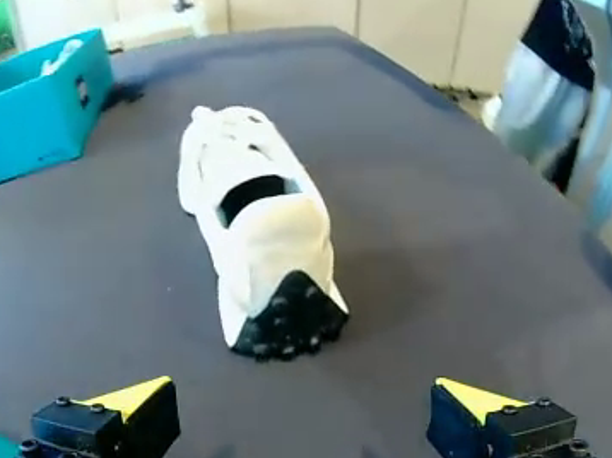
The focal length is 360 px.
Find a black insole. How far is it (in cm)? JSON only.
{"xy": [262, 183], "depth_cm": 23.7}
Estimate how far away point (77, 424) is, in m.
0.063
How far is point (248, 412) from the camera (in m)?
0.224
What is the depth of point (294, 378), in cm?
24.4
